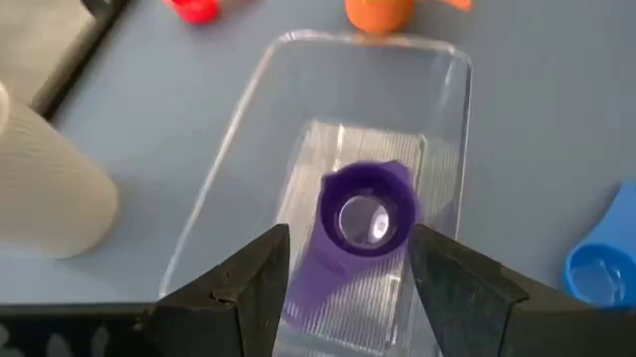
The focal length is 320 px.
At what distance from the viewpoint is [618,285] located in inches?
8.80

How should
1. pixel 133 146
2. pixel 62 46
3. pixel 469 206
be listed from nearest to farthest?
pixel 469 206 < pixel 133 146 < pixel 62 46

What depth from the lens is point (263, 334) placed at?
7.6 cm

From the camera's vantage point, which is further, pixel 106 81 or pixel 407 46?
pixel 106 81

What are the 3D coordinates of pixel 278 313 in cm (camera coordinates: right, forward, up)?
(-1.2, 9.0, -3.7)

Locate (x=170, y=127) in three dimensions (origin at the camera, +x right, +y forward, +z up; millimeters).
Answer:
(-170, 363, 62)

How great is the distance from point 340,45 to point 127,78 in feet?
0.99

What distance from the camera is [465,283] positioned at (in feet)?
0.23

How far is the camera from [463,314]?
2.86 inches

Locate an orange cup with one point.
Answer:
[378,12]

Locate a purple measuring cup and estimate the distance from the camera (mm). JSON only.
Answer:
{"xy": [367, 214], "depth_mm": 276}

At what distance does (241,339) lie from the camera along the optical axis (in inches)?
2.42

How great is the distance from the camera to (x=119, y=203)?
0.33 metres

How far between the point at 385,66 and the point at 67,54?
1.399 ft

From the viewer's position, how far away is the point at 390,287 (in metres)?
0.26

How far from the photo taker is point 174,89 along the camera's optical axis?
0.39m

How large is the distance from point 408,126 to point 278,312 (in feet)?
0.86

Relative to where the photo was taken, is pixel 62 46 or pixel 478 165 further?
pixel 62 46
